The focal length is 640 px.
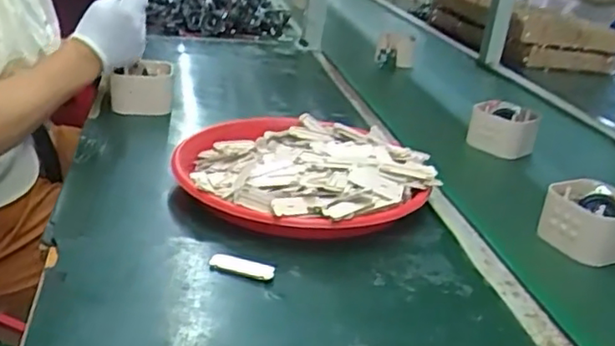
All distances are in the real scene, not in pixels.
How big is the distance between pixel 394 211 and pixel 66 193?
1.169 feet

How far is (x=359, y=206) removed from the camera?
2.064ft

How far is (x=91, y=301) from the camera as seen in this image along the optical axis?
0.522 meters

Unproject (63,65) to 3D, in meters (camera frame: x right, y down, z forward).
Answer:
(-0.324, -0.142, 0.846)

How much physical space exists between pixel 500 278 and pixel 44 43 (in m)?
0.683

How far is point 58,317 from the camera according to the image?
497 millimetres

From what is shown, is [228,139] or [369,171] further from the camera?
[228,139]

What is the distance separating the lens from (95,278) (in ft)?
1.811

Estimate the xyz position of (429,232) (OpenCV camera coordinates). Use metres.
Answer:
(0.130, 0.064, 0.684)

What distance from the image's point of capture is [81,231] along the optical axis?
2.038 ft

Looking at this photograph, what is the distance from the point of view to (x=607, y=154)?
3.414 ft

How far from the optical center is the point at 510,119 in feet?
3.137

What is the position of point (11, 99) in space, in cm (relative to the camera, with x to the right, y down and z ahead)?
(-36.1, -8.9, 77.8)

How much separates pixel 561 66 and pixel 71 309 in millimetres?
1373

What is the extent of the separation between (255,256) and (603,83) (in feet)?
4.378

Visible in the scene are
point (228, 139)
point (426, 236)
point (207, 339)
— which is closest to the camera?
point (207, 339)

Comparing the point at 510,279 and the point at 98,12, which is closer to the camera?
the point at 510,279

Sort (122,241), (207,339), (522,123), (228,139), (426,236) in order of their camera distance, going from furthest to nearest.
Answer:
1. (522,123)
2. (228,139)
3. (426,236)
4. (122,241)
5. (207,339)

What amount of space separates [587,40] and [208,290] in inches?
49.90

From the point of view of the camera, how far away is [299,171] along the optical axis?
0.697 meters

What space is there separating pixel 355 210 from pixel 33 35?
0.542 meters

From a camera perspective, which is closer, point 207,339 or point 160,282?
point 207,339

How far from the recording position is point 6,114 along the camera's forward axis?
749 millimetres
